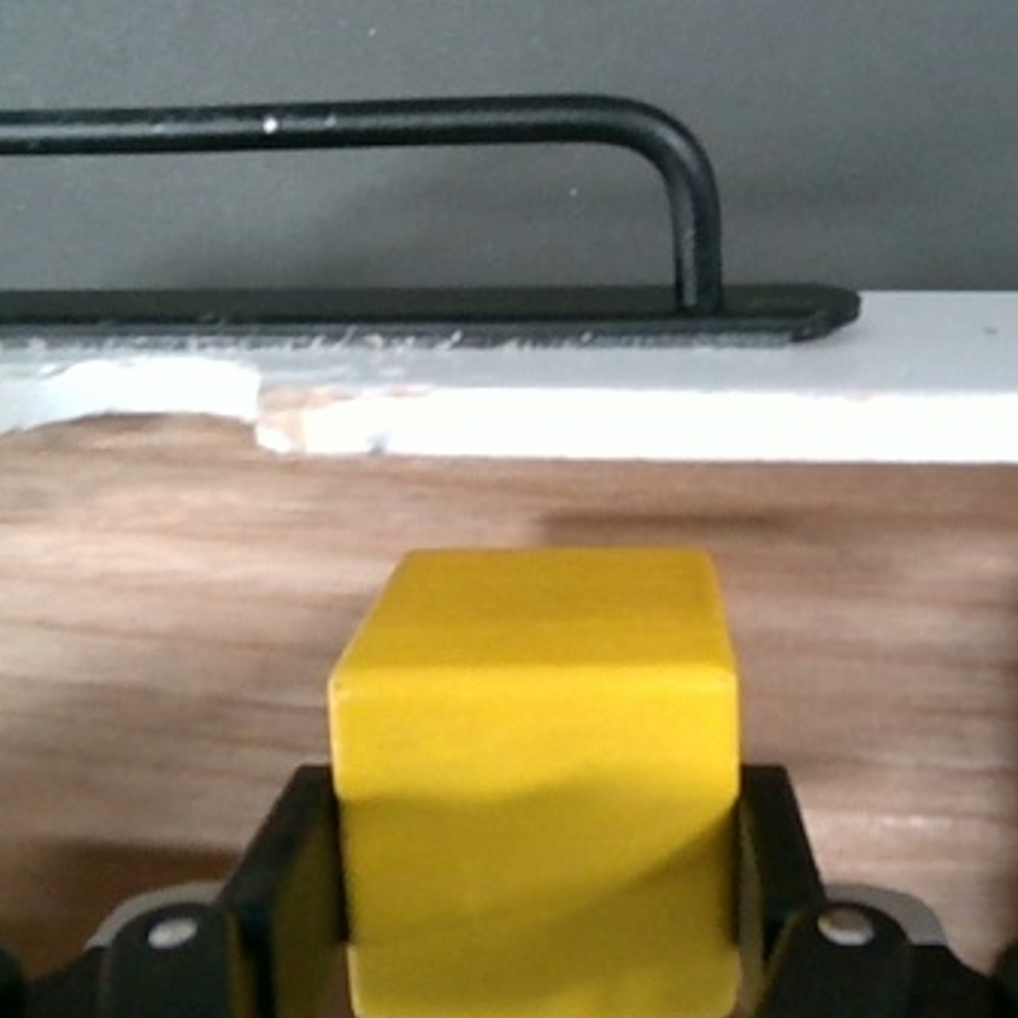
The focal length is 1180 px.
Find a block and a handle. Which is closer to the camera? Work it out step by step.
Block: pixel (534, 780), depth ≈ 14.4 cm
Handle: pixel (204, 131), depth ≈ 16.9 cm
Compare the depths: 14.4 < 16.9
Closer to the camera: block
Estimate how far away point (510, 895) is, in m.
0.148
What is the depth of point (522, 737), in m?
0.142
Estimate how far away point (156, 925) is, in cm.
11.7
